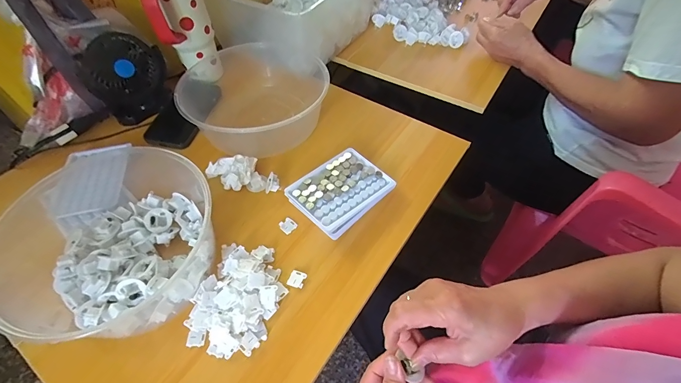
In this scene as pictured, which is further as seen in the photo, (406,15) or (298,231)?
(406,15)

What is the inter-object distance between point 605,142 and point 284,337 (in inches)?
24.79

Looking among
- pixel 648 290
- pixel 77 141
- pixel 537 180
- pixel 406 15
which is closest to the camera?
pixel 648 290

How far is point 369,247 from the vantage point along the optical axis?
1.457 ft

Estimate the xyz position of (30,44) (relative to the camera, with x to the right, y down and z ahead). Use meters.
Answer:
(-0.450, -0.214, 0.483)

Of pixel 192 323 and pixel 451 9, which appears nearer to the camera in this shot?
pixel 192 323

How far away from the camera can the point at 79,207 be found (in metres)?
0.481

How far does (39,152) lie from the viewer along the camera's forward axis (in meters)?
0.573

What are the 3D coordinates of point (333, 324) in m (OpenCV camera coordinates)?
(-0.008, 0.155, 0.387)

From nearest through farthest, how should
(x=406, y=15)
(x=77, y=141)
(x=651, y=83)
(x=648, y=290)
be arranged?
(x=648, y=290) → (x=651, y=83) → (x=77, y=141) → (x=406, y=15)

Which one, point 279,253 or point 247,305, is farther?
point 279,253

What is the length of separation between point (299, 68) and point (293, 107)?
0.103 m

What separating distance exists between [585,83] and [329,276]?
509mm

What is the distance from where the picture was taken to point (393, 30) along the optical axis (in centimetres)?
76.8

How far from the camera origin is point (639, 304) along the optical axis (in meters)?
0.311

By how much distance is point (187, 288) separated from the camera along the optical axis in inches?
15.36

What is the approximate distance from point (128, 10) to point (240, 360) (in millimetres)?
608

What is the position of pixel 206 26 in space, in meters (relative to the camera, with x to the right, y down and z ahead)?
(-0.241, -0.298, 0.600)

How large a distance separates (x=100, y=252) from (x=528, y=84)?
76.5 cm

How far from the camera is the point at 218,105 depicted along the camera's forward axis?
623mm

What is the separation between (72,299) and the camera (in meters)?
0.385

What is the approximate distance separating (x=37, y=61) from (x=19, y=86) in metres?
0.060

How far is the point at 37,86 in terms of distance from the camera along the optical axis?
0.508m
